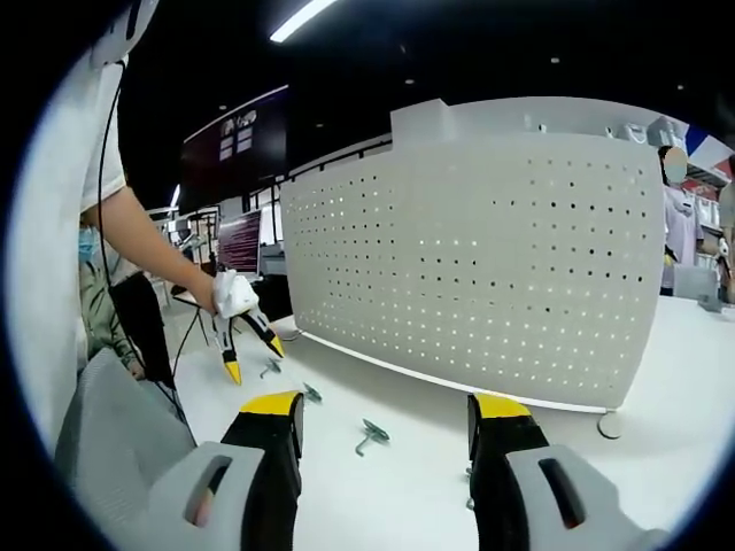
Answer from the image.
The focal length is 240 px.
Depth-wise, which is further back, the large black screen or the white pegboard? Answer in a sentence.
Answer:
The large black screen is deeper.
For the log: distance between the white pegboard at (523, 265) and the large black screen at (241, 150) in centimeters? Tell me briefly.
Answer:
Estimated: 84.6 cm.
